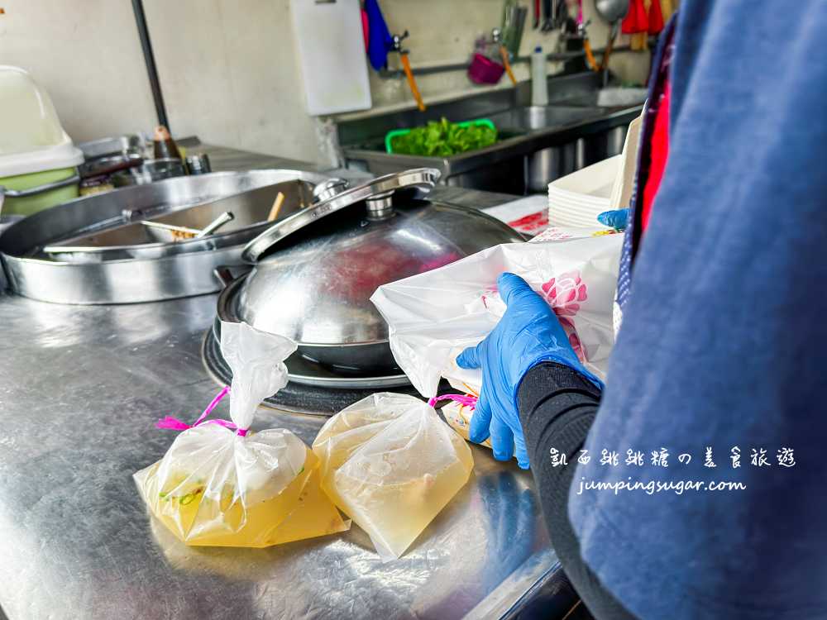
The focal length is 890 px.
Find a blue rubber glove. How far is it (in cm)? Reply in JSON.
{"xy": [513, 364], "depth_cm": 74.5}
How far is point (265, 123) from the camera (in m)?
2.763
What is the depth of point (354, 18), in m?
2.758
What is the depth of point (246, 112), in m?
2.704
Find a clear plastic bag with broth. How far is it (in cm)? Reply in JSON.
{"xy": [240, 463], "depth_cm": 76.9}
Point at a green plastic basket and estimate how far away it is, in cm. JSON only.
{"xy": [408, 131], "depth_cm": 294.7}
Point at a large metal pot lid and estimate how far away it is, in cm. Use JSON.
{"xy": [344, 199], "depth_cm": 95.4}
